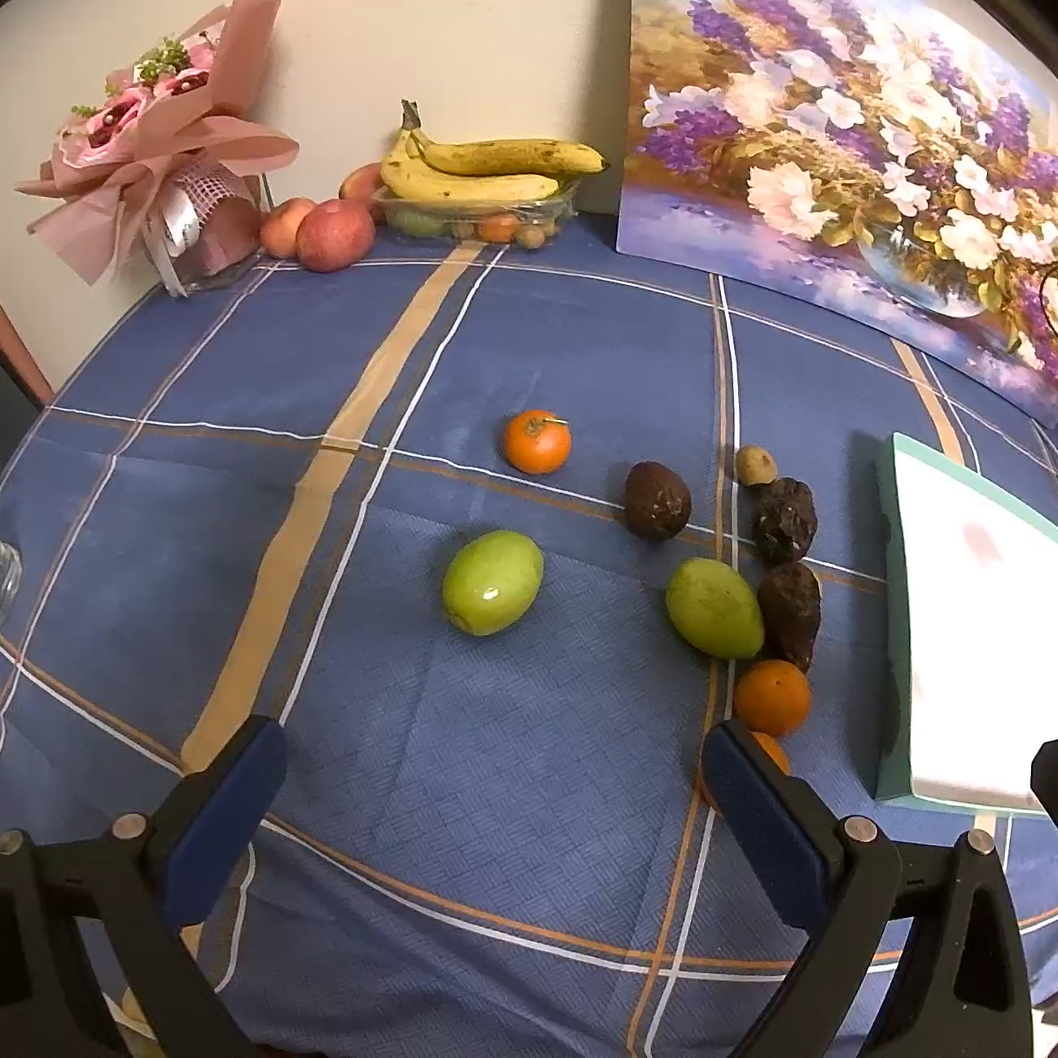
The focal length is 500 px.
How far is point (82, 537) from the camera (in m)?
0.272
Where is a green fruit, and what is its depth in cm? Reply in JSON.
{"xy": [492, 578], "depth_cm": 20.8}
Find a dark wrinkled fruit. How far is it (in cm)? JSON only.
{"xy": [655, 501], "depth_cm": 22.7}
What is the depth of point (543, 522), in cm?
25.2
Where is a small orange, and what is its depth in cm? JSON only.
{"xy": [538, 439], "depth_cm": 24.8}
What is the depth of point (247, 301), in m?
0.382
